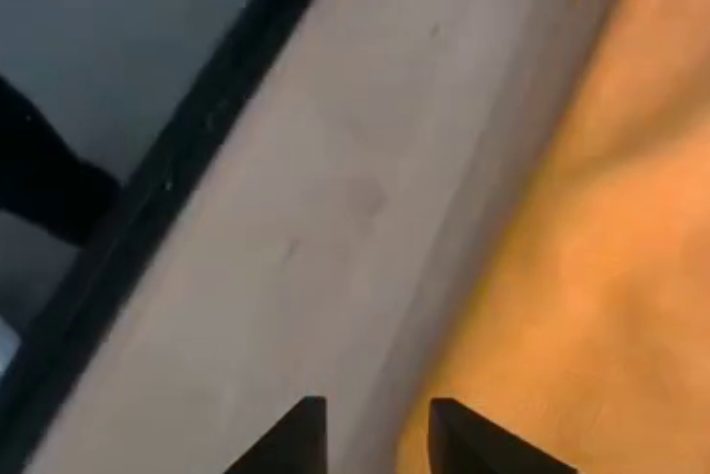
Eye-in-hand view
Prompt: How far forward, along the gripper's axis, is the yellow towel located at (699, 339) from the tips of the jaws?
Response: 1.9 inches

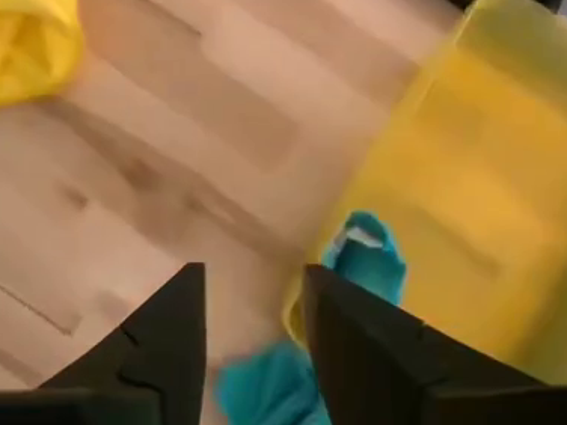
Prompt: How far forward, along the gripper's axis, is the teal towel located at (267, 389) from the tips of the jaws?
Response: 7.2 inches

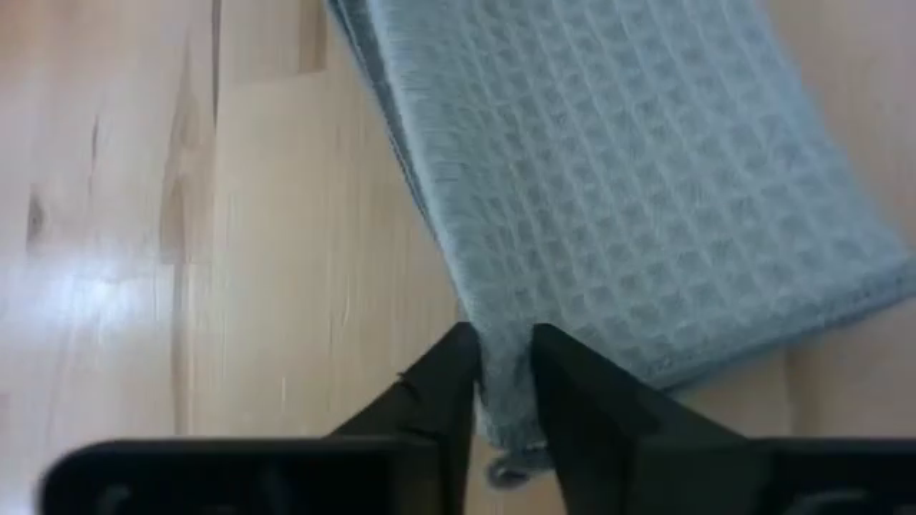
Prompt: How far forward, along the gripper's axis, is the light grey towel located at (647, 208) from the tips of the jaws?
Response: 0.7 inches

